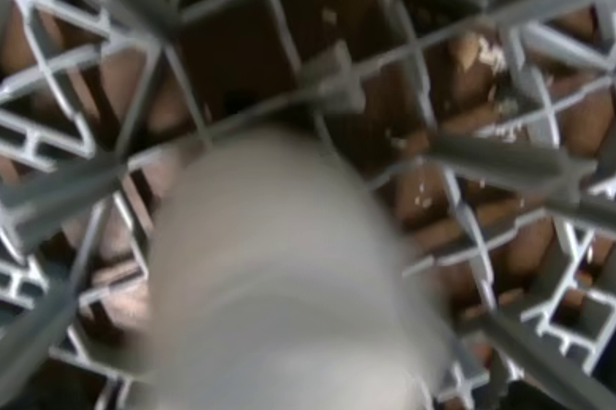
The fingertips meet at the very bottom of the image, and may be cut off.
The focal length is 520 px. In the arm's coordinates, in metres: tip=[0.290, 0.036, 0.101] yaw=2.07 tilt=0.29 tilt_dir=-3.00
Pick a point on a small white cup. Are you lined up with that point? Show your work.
Small white cup: at (282, 317)
Where the gripper would land: (283, 382)
Gap right in the picture ≈ 0.000 m
Gap up in the picture ≈ 0.013 m
Picture right, in the arm's axes = (cos(yaw), sin(yaw)) = (cos(2.07), sin(2.07)) = (-0.479, 0.878)
Picture up, in the arm's axes = (-sin(yaw), cos(yaw)) = (-0.878, -0.479)
Move = gap right × picture right + gap up × picture up = 0.000 × (-0.479, 0.878) + 0.013 × (-0.878, -0.479) = (-0.011, -0.006) m
Target = tip + move = (0.290, 0.036) + (-0.011, -0.006) = (0.279, 0.030) m
Distance to move = √((-0.011)² + (-0.006)²) = 0.013 m
Lined up (within 0.02 m)? 0.013 < 0.02, so yes
